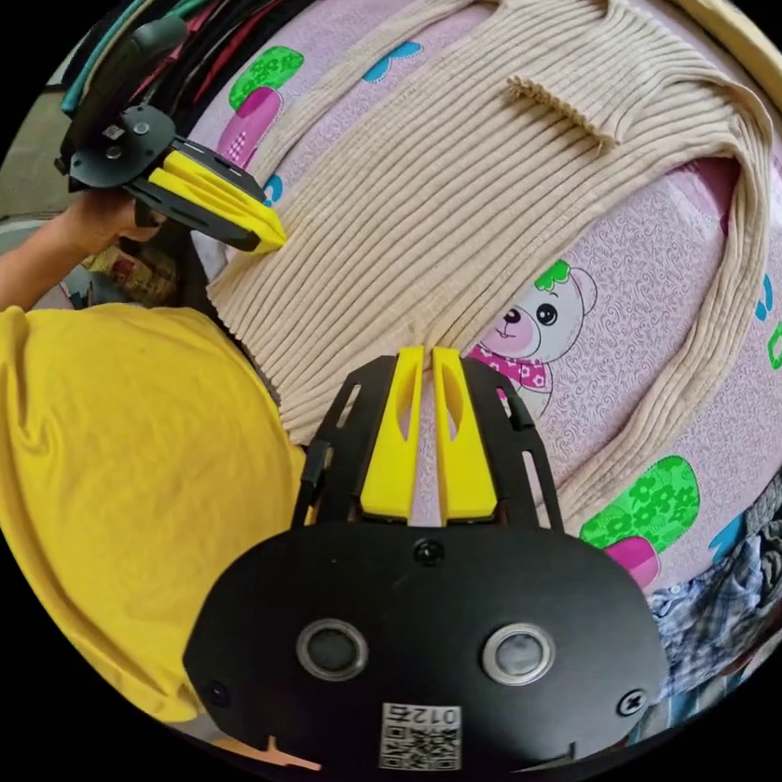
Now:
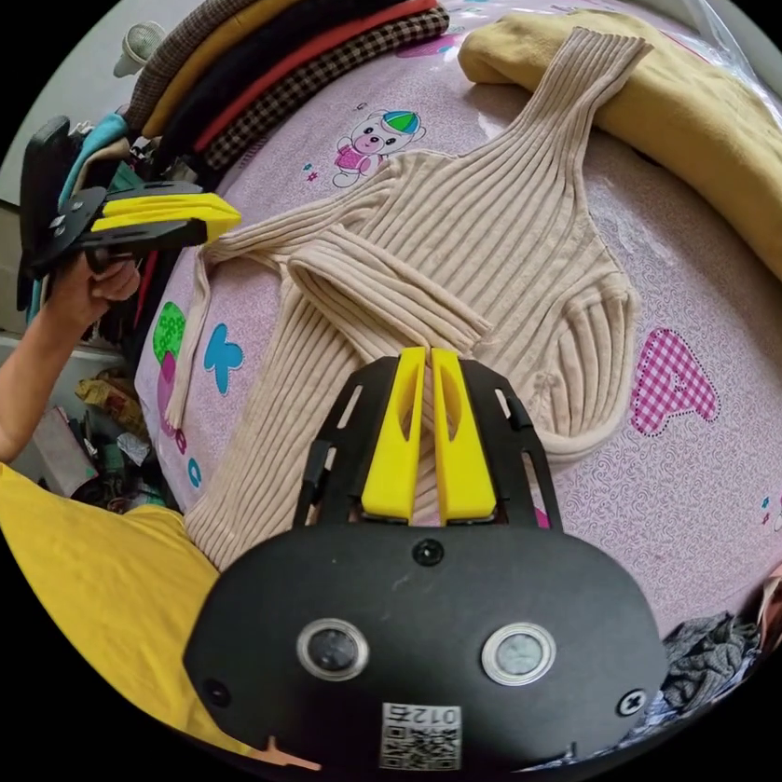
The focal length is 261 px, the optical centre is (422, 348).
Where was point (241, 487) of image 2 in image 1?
[382, 150]
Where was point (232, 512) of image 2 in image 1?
[340, 197]
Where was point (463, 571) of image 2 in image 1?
on the gripper
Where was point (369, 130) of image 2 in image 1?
out of view
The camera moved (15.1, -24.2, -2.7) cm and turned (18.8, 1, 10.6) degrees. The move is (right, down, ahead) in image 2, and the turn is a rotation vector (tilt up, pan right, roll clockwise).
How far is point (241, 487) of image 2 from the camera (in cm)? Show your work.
In image 1: (382, 150)
Lens distortion: too large to triangulate
Depth ≈ 23.3 cm
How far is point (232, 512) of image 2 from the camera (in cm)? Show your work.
In image 1: (340, 197)
Lens distortion: too large to triangulate
Depth ≈ 23.4 cm
